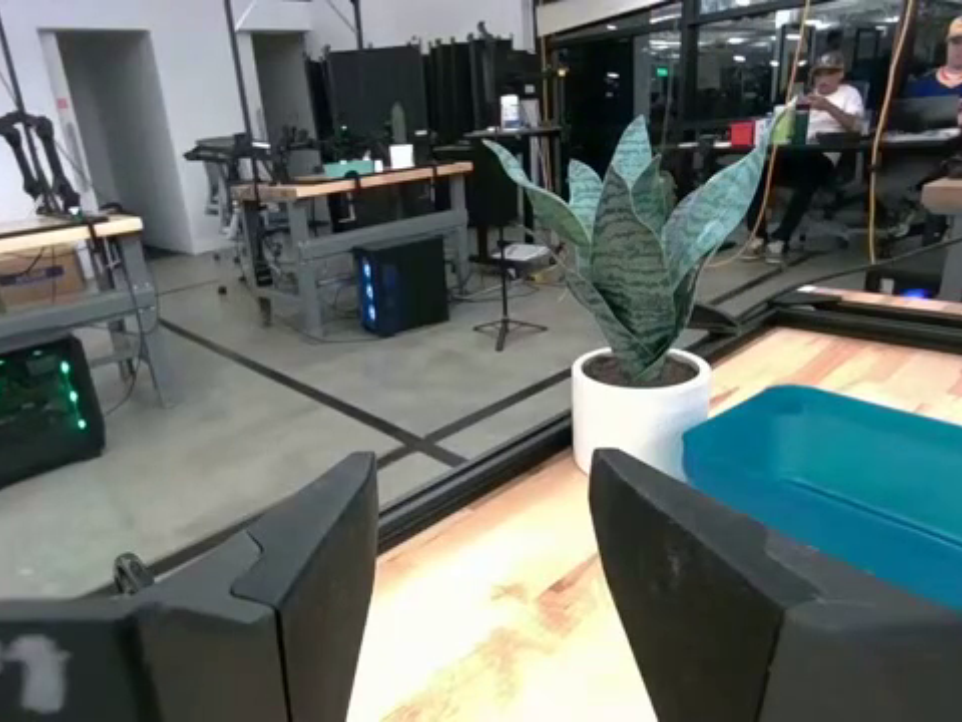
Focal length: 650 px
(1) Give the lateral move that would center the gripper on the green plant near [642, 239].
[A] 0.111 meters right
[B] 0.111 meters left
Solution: [A] 0.111 meters right
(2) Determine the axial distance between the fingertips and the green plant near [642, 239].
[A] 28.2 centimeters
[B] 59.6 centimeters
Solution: [A] 28.2 centimeters
